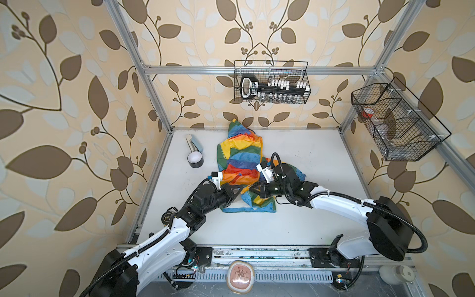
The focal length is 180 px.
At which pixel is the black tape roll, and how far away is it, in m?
(195, 159), 1.077 m
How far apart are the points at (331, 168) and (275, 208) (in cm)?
41.0
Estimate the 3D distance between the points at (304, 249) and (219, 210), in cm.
41.4
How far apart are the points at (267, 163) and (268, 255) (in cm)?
38.8
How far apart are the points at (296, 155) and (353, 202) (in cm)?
60.5
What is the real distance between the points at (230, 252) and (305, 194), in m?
0.424
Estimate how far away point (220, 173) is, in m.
0.772
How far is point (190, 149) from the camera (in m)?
1.085
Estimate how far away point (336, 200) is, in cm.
52.9
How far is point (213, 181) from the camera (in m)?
0.755
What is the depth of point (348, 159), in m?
1.083
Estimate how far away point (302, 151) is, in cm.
110.9
